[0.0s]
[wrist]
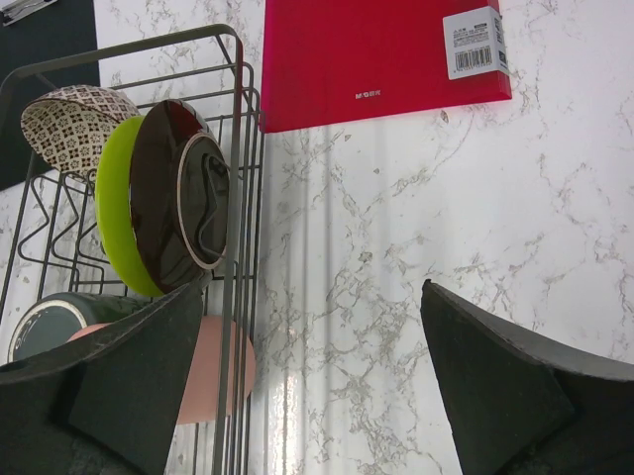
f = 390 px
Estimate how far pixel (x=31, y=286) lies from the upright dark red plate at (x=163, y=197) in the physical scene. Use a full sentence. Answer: The segment joining the upright dark red plate at (x=163, y=197) and pixel (x=31, y=286) has a length of 30.0 centimetres.
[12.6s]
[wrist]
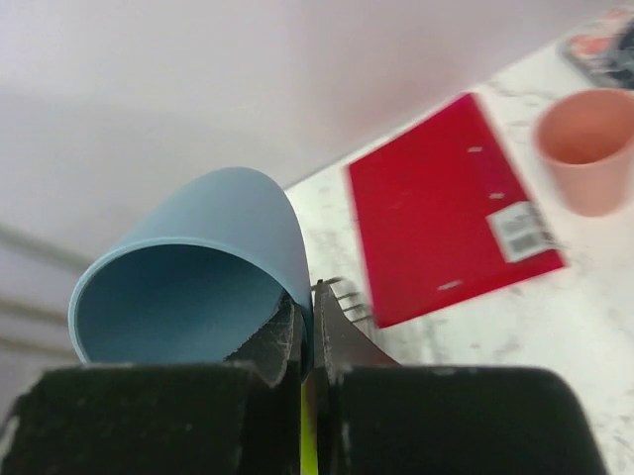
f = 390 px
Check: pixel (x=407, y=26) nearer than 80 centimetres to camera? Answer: yes
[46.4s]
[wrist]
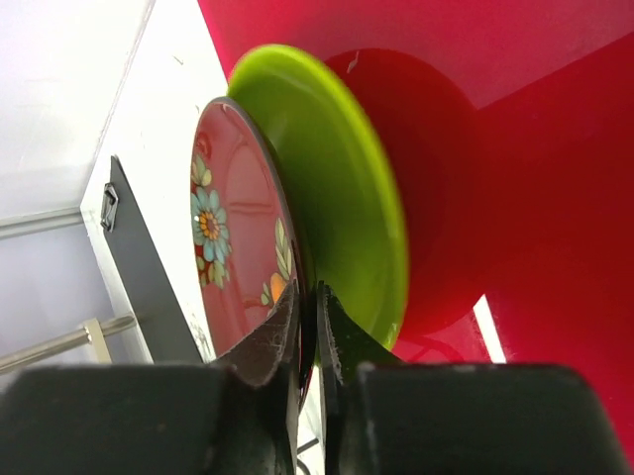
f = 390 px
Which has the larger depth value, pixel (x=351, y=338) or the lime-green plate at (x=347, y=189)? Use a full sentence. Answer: Out of pixel (x=351, y=338) and the lime-green plate at (x=347, y=189), the one further from the camera is the lime-green plate at (x=347, y=189).
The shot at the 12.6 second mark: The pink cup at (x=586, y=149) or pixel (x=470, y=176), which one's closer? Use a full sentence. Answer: Checking pixel (x=470, y=176) against the pink cup at (x=586, y=149), the one with less depth is the pink cup at (x=586, y=149).
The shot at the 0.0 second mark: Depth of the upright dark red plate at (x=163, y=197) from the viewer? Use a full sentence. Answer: The upright dark red plate at (x=163, y=197) is at a depth of 26.4 centimetres.
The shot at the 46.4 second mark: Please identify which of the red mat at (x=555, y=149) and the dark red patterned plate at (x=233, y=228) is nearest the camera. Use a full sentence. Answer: Depth-wise, of the red mat at (x=555, y=149) and the dark red patterned plate at (x=233, y=228), the nearer is the red mat.
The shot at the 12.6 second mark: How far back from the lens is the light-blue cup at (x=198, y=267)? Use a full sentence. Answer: The distance from the camera to the light-blue cup at (x=198, y=267) is 18.5 centimetres.
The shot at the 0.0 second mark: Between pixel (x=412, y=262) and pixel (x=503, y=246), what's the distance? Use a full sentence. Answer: The 3D distance between pixel (x=412, y=262) and pixel (x=503, y=246) comes to 7.5 centimetres.
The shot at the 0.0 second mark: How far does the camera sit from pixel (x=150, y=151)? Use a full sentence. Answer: The distance between the lens and pixel (x=150, y=151) is 25.9 centimetres.
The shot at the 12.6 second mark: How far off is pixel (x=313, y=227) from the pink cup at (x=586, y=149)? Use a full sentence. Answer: The pink cup at (x=586, y=149) and pixel (x=313, y=227) sit about 41.2 centimetres from each other.
